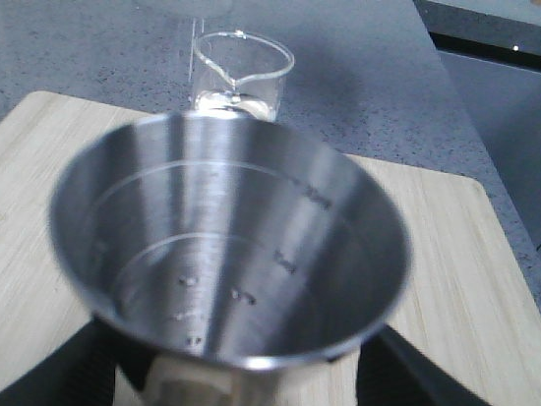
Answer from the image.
> Fingertips: closer than 60 mm to the jigger near (237, 255)?
Yes
